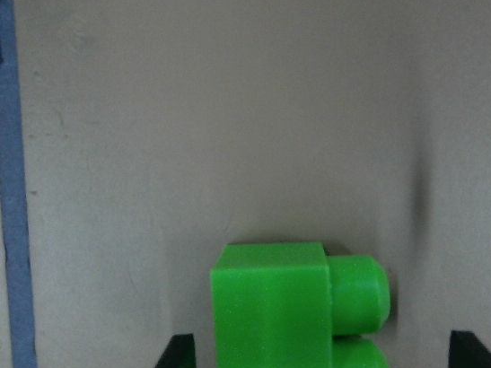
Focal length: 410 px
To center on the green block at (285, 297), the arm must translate left.
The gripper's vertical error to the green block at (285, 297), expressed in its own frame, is 29 mm up.
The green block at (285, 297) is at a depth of 129 mm.
